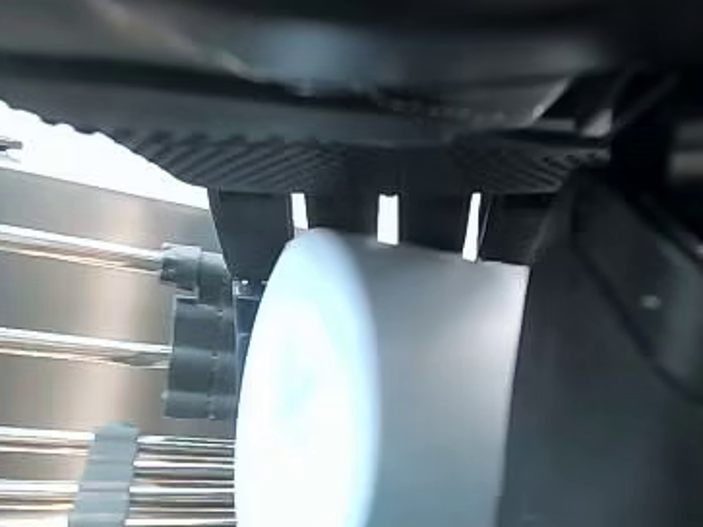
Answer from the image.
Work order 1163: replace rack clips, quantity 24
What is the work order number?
1163

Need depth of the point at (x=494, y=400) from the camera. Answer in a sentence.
Its depth is about 7.9 cm.

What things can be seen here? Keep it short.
Black gripper parts, a white rounded object, metal rods, grey plastic fittings, a metallic panel

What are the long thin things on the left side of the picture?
Shiny metal rods

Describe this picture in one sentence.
A close-up from a gripper camera shows dark gripper fingers around a smooth white rounded object, with shiny metal rods and grey plastic fittings on the left.

